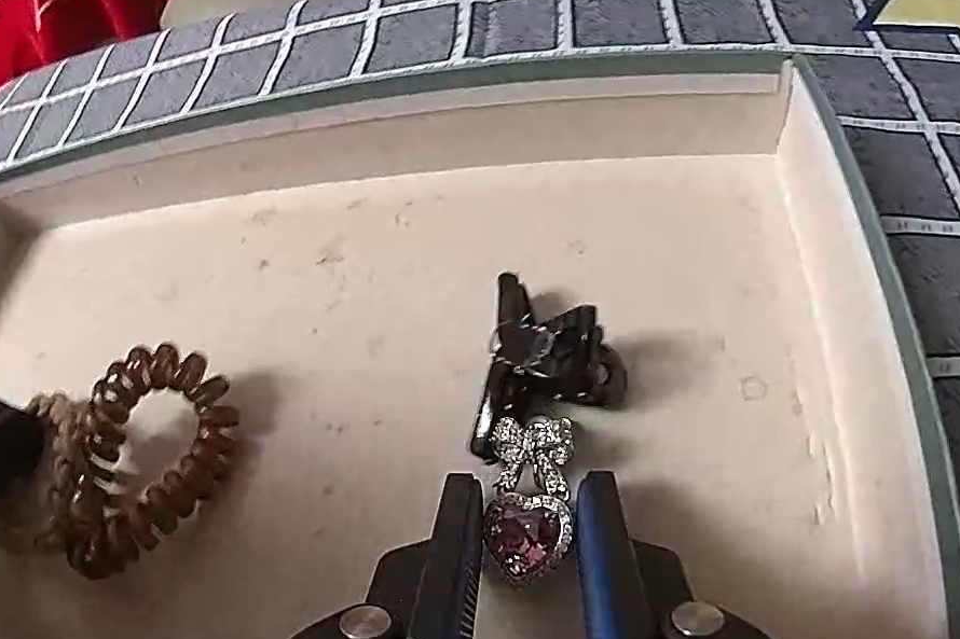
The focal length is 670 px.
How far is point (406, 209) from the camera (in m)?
0.180
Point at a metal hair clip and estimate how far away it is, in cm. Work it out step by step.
Location: (556, 359)
Endpoints: (490, 365), (625, 389)
Size in the image = sqrt((625 - 490)^2 + (389 - 365)^2) = 137 px
True size ≈ 3.0 cm
Depth = focal length * true size / size in the image = 670 * 3.0 / 137 = 14.7 cm
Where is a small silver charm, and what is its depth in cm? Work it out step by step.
Location: (526, 529)
Endpoints: (529, 420), (529, 583)
Size in the image = 583 - 420 = 163 px
True size ≈ 3.2 cm
Depth = focal length * true size / size in the image = 670 * 3.2 / 163 = 13.2 cm
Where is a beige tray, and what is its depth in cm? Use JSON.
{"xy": [328, 252], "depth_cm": 17.6}
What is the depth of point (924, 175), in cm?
16.8
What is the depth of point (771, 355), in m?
0.144
